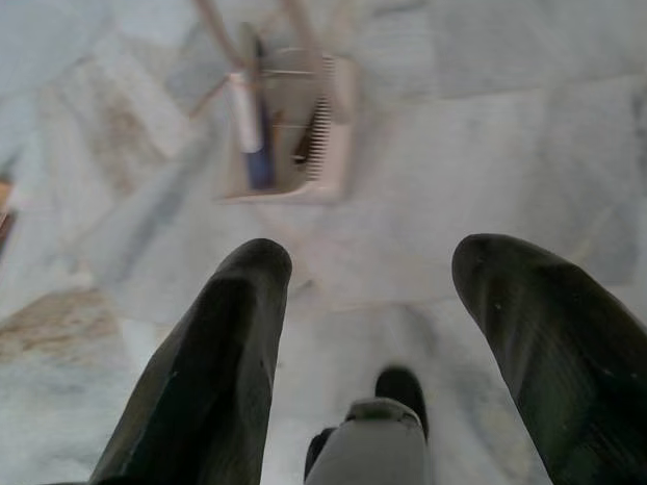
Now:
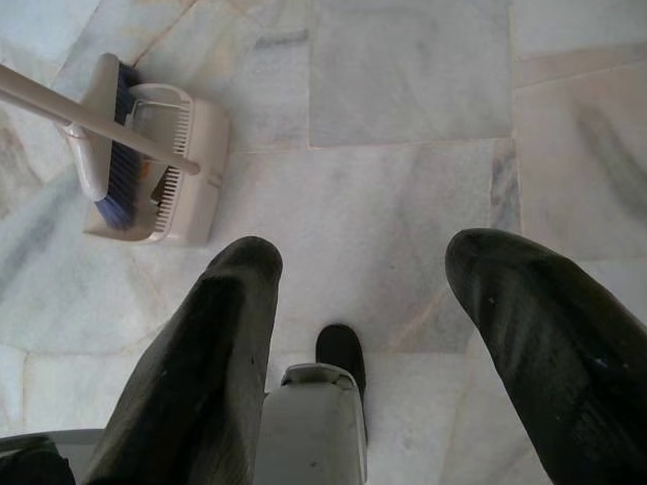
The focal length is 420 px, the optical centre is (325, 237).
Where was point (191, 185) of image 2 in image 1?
[343, 135]
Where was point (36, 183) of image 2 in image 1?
[160, 160]
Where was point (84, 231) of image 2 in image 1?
[214, 199]
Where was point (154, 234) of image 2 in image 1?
[306, 185]
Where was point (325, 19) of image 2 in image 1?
out of view
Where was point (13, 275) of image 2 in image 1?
[140, 250]
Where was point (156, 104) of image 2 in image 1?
[283, 73]
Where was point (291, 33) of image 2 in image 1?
[409, 0]
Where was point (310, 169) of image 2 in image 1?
[443, 120]
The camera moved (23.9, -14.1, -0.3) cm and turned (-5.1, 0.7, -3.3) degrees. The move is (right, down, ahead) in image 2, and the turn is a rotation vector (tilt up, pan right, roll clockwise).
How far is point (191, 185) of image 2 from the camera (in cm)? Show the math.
In image 1: (343, 135)
Lens distortion: small
With the camera's turn undone = (343, 135) rotated by (5.1, -0.7, 3.3) degrees = (345, 96)
Disparity in x = 345 − 191 = 154 px
Pixels from centre = 345 − 325 = 20 px
Depth = (focal length × move right − pixels from centre × move ahead) ÷ disparity = (420 × 23.9 − 20 × (-0.3)) ÷ 154 = (10038 − (-6)) ÷ 154 = 10044 ÷ 154 = 65.2 cm
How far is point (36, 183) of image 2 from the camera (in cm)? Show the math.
In image 1: (160, 160)
Lens distortion: small
With the camera's turn undone = (160, 160) rotated by (5.1, -0.7, 3.3) degrees = (156, 110)
Disparity in x = 156 − 36 = 120 px
Pixels from centre = 156 − 325 = -169 px
Depth = (focal length × move right − pixels from centre × move ahead) ÷ disparity = (420 × 23.9 − (-169) × (-0.3)) ÷ 120 = (10038 − 50.7) ÷ 120 = 9987.3 ÷ 120 = 83.2 cm
